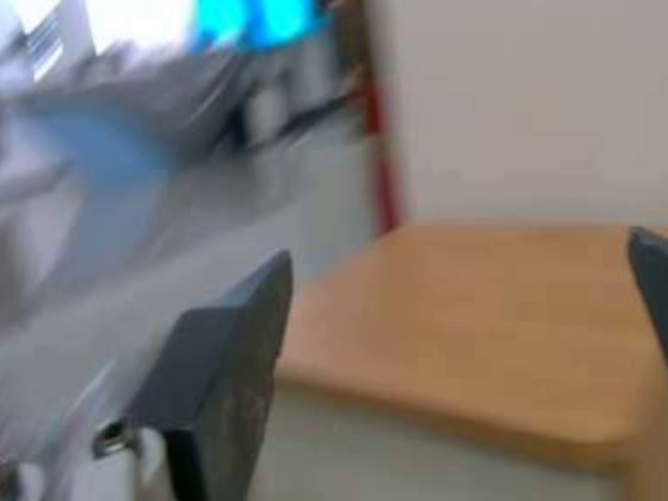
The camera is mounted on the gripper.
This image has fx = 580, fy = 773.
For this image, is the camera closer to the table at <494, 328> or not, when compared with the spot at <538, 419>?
No
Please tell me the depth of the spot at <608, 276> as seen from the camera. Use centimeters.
~48.2 cm
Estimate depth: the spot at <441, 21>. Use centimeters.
~69.5 cm
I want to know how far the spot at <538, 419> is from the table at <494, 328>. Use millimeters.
~125 mm
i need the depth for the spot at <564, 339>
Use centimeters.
~40.8 cm
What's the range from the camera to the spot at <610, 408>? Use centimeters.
~32.4 cm
